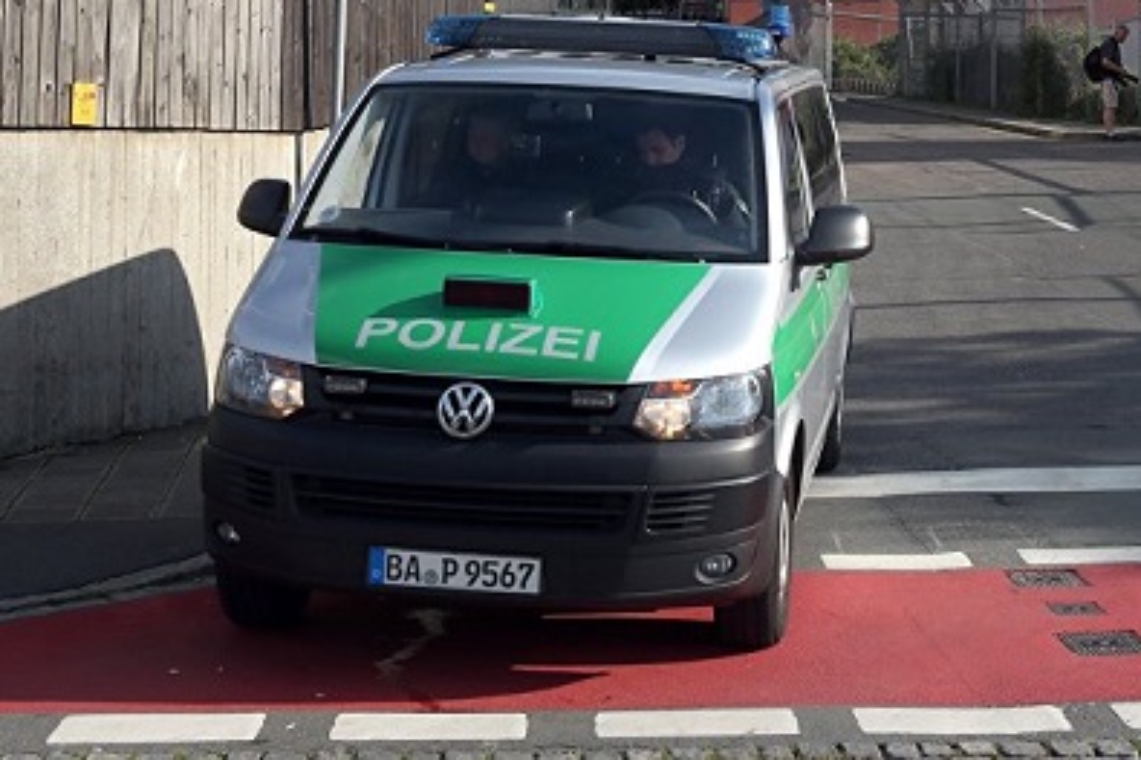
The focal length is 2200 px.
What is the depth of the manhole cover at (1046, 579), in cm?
813.3
